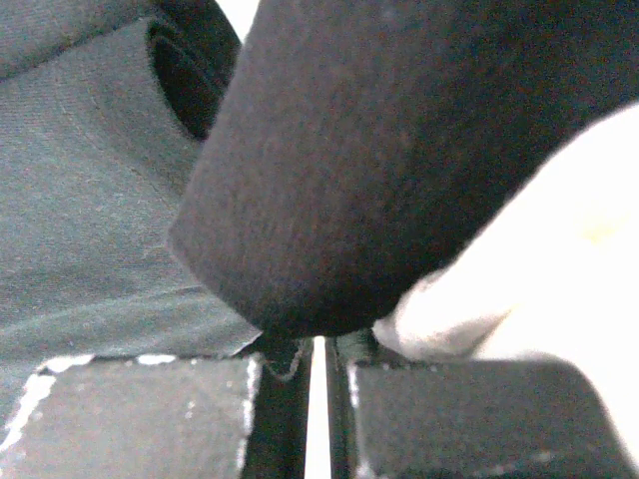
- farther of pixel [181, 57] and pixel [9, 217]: Pixel [9, 217]
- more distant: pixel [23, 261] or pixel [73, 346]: Pixel [73, 346]
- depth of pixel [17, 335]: 149 millimeters
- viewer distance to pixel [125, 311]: 148 millimeters
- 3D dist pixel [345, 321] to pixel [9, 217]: 117 millimeters
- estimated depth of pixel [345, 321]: 81 millimeters
